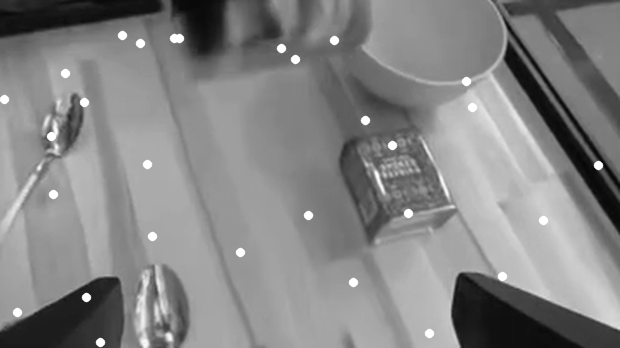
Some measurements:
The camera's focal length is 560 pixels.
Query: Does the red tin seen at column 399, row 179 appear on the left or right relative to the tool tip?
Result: Right
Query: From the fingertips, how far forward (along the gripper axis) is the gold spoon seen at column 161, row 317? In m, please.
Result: 0.245 m
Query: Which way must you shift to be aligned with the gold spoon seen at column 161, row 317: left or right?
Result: Left
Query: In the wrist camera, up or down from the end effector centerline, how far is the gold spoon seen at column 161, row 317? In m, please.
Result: 0.153 m down
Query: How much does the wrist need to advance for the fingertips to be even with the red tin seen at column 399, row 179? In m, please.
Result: 0.324 m
